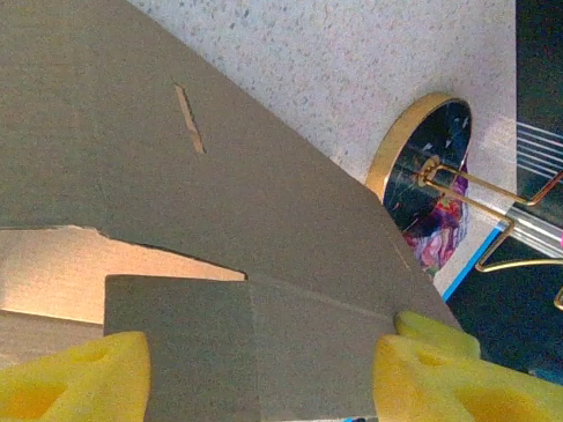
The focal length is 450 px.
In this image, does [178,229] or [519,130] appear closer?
[178,229]

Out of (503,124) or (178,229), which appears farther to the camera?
(503,124)

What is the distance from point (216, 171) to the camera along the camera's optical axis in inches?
6.40

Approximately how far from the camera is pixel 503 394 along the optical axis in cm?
7.3

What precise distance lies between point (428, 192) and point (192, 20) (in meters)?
0.34

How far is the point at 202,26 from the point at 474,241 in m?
0.66

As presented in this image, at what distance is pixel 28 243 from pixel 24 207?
15.9 centimetres

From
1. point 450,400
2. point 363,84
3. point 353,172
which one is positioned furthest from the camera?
point 353,172

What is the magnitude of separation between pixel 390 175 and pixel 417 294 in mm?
178

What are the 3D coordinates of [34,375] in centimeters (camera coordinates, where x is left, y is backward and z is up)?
(4.0, -7.0, -2.6)

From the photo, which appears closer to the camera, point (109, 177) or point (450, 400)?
point (450, 400)

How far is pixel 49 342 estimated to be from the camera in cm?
25.4

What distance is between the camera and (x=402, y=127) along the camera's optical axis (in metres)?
0.42

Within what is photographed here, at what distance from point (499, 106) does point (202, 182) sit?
532mm

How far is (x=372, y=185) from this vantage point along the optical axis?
0.44m

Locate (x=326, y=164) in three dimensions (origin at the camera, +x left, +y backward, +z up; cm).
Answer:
(-3.1, -31.4, 3.2)

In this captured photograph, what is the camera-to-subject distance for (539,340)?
0.77 m

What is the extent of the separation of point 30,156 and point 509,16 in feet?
1.69

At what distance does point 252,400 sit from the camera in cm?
11.1

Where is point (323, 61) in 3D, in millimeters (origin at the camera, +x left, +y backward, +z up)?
(-30, -320, 107)

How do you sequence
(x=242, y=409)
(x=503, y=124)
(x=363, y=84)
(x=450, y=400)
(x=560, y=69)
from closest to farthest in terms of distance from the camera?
(x=450, y=400) → (x=242, y=409) → (x=363, y=84) → (x=560, y=69) → (x=503, y=124)

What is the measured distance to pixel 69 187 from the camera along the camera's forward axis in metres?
0.10

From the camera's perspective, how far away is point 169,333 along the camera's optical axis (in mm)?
110
